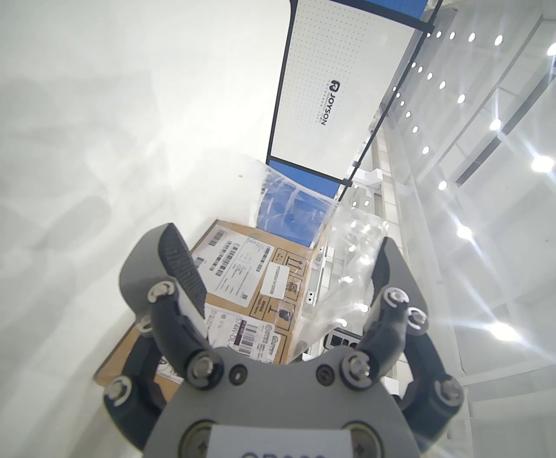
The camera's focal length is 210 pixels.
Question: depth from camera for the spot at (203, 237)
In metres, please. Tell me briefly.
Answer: From the viewpoint of this photo, the spot at (203, 237) is 0.287 m away.

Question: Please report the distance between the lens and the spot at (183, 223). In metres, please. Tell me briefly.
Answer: The camera sees the spot at (183, 223) at a depth of 0.234 m.

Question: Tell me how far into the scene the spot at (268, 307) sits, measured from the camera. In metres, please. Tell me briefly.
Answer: From where the picture was taken, the spot at (268, 307) is about 0.228 m away.

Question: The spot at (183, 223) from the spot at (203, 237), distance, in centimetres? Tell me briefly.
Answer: The real-world distance between the spot at (183, 223) and the spot at (203, 237) is approximately 5.6 cm.

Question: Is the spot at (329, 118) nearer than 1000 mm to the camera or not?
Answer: no

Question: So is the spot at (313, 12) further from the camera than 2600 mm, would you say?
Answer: no

